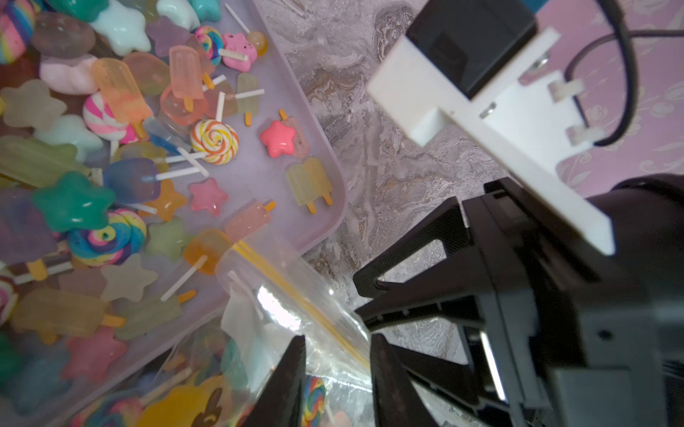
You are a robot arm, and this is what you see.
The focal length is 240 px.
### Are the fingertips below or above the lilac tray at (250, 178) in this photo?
below

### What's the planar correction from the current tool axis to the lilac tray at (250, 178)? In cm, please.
5.9 centimeters left, 3.3 centimeters up

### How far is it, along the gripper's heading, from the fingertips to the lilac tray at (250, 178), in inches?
3.5 inches

